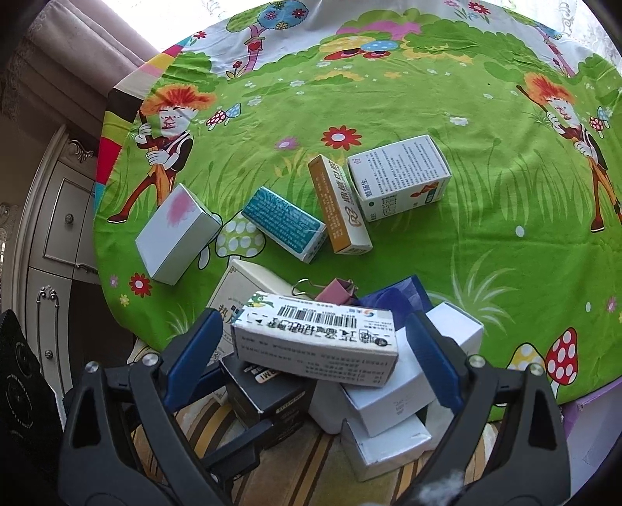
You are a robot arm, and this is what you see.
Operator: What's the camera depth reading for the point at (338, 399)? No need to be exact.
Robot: 127 millimetres
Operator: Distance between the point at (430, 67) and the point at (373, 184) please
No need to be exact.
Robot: 228 millimetres
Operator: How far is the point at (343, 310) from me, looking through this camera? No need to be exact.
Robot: 113 millimetres
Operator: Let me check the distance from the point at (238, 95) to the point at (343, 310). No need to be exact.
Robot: 342 millimetres
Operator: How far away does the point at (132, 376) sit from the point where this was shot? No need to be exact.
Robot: 54 millimetres
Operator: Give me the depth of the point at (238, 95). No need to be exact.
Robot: 301 millimetres
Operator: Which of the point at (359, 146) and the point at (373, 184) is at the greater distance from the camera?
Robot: the point at (359, 146)
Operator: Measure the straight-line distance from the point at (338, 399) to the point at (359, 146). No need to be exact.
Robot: 210 millimetres
